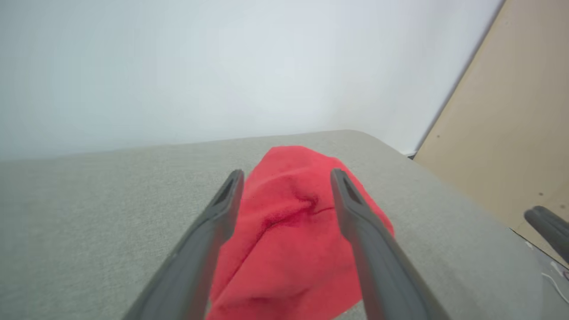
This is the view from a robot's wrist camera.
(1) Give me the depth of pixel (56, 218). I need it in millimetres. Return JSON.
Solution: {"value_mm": 198}
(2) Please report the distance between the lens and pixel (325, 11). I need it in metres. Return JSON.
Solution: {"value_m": 0.485}
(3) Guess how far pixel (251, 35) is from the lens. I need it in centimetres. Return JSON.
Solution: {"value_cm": 46.1}
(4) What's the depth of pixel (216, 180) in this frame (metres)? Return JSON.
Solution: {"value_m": 0.309}
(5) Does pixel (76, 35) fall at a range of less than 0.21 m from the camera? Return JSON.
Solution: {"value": false}
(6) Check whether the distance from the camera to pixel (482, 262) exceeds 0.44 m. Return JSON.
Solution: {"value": false}
